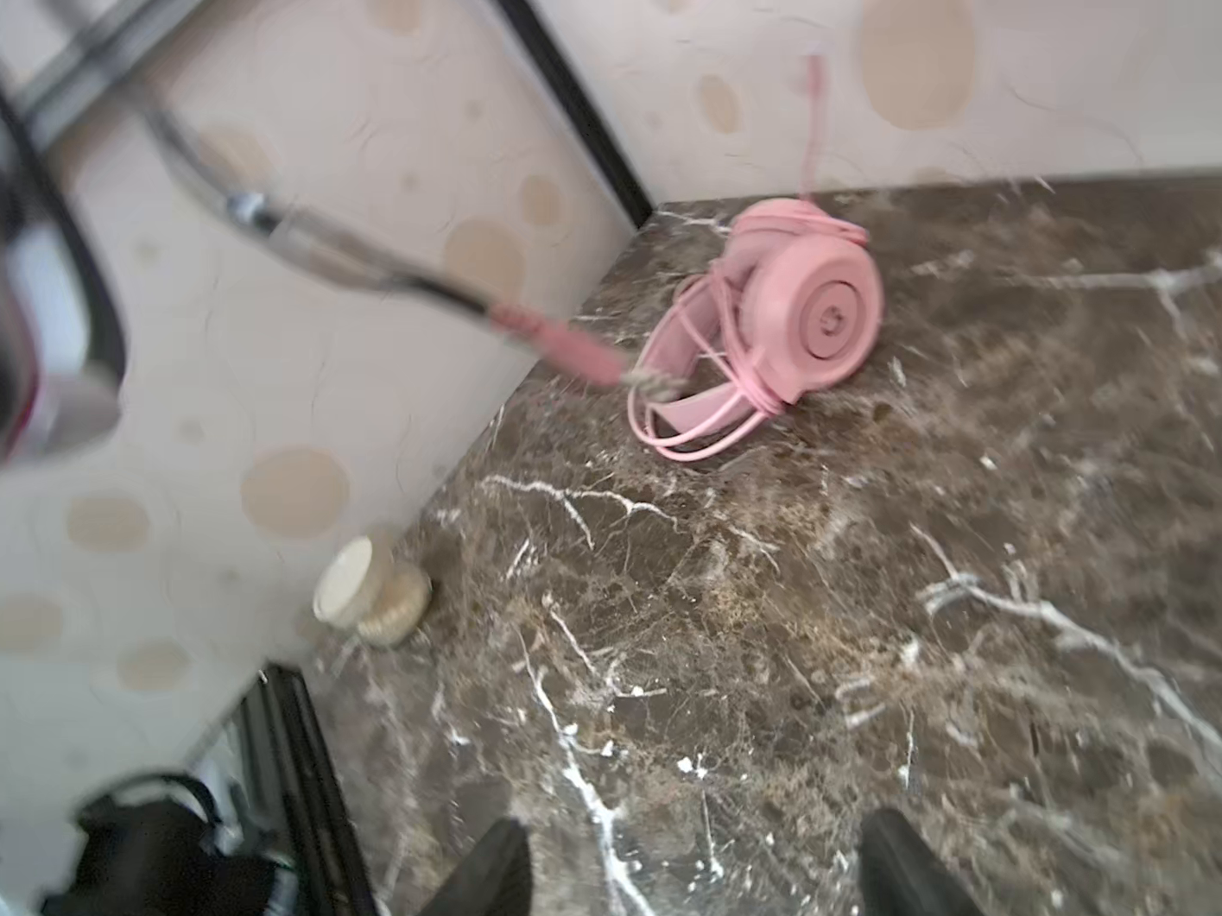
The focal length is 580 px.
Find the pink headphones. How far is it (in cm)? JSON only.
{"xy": [786, 300], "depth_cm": 39.2}
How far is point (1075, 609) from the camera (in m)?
0.29
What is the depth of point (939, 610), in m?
0.32
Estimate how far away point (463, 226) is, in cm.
70.4
